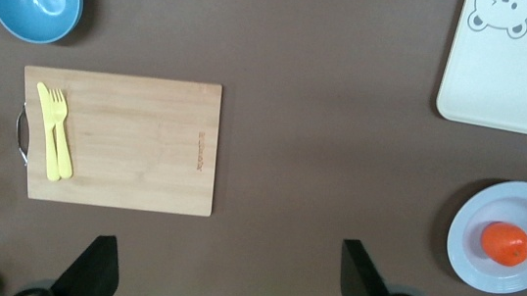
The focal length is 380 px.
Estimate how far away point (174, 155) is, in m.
0.66
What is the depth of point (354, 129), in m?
0.67
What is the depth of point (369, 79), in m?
0.65
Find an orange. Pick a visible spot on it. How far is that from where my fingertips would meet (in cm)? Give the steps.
Where the fingertips would meet: at (230, 260), depth ≈ 16.4 cm
Orange: at (505, 244), depth ≈ 66.4 cm
Forward = object depth - fingertip depth = 66.4 - 16.4 = 50.0 cm
Right of the fingertips ≈ 45.6 cm
Down from the fingertips ≈ 16.3 cm
Straight-line distance = √(forward² + right² + down²) = √(50.0² + 45.6² + 16.3²) = 69.6 cm
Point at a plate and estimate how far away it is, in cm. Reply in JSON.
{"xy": [474, 260], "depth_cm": 71.2}
